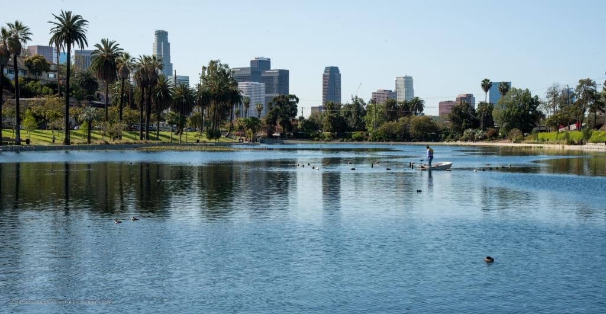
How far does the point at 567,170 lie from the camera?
61.7 m

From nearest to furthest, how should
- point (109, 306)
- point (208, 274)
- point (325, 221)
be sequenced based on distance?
point (109, 306) < point (208, 274) < point (325, 221)

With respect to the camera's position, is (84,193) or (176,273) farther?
(84,193)

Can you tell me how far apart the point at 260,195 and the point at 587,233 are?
19774mm

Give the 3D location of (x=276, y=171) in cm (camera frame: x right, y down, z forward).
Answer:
(-272, 150, 6044)

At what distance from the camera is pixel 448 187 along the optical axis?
43.7 meters

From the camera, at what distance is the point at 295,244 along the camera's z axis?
21.3 metres

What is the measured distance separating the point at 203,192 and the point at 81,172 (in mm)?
20175

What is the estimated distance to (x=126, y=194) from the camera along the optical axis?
3694cm

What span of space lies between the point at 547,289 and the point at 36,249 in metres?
16.2

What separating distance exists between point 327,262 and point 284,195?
1901cm

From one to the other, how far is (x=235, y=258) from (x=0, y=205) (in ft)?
59.3

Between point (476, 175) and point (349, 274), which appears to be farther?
point (476, 175)

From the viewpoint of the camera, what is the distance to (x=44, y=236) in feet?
72.7

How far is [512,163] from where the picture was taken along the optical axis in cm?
7600

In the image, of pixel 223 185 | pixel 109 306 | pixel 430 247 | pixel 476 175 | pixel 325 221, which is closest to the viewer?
pixel 109 306

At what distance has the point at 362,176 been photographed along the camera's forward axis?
178ft

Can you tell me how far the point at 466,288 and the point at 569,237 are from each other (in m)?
9.33

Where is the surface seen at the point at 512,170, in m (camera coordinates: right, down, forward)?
(22.69, 1.44, 63.38)

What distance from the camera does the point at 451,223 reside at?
85.9 ft

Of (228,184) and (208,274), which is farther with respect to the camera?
(228,184)

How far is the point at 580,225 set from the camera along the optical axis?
25.9 meters

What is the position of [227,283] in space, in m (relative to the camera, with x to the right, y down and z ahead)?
(-2.09, 3.49, 16.20)
